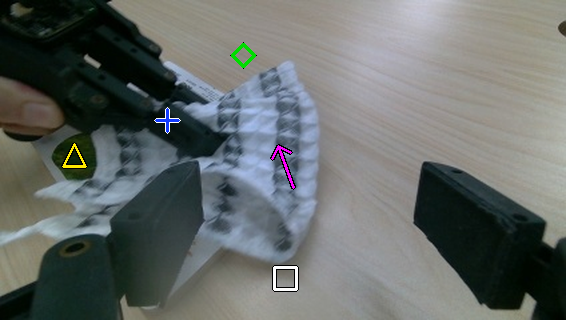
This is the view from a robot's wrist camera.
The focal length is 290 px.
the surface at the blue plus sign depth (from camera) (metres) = 0.162
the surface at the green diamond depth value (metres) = 0.291
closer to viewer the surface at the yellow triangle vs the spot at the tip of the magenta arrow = spot at the tip of the magenta arrow
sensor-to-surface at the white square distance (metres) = 0.147
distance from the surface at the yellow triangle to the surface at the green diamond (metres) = 0.172
